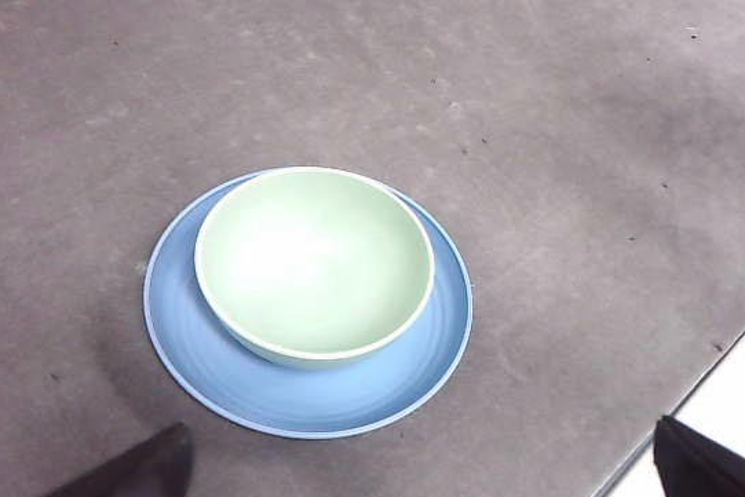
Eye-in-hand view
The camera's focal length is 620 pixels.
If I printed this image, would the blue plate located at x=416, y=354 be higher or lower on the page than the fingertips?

higher

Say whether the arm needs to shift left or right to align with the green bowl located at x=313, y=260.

left

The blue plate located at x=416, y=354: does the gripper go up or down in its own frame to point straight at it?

down

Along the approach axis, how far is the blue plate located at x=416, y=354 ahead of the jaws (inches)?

9.8 in

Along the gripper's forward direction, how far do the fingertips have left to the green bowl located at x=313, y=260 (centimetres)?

29.9 cm

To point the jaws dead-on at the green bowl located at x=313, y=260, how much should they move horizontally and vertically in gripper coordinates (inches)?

left 3.1 in; down 2.4 in

